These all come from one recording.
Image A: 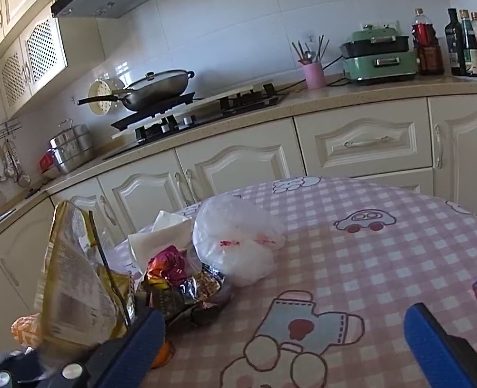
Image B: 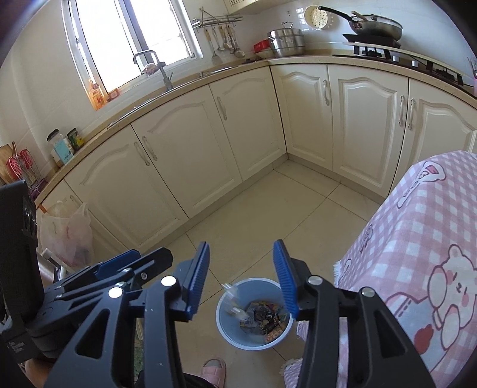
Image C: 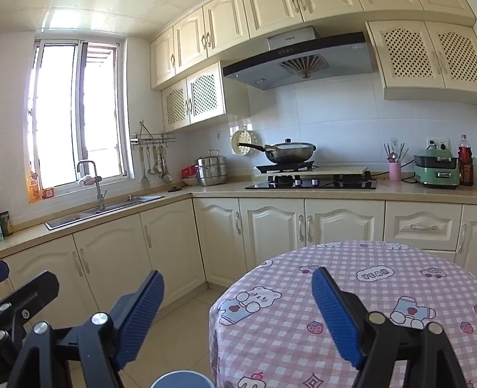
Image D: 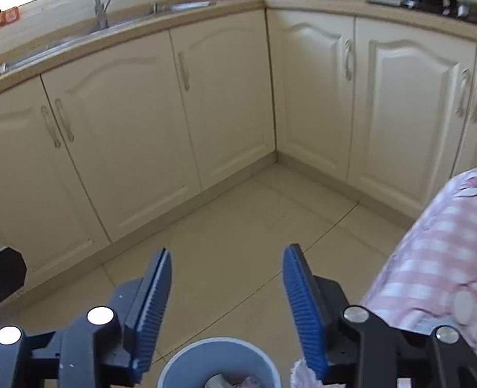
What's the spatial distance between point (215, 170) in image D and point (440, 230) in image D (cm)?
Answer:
112.8 centimetres.
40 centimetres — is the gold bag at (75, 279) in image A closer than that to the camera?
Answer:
Yes.
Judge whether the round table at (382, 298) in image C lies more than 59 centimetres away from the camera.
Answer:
No.
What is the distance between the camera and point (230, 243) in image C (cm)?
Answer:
145.2 centimetres.
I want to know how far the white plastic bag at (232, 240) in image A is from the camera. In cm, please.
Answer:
28.5 centimetres.
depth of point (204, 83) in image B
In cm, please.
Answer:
76.3 centimetres.
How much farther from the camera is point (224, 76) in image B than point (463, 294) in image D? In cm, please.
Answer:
62.2 centimetres.
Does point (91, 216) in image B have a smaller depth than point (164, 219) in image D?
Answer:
Yes.
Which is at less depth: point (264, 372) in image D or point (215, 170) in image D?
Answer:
Point (264, 372) in image D.
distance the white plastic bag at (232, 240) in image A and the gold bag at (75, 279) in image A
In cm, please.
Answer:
15.5 centimetres.
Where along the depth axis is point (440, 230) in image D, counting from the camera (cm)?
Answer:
22.8 centimetres.
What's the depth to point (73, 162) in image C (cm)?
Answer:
144.9 centimetres.
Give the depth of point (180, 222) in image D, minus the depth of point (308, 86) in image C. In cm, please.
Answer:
-21.2 centimetres.
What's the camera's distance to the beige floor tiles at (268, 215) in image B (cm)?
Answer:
107.6 centimetres.
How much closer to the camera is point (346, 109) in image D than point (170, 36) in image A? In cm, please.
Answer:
28.7 centimetres.
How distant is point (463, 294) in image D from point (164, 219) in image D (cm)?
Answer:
116.9 centimetres.
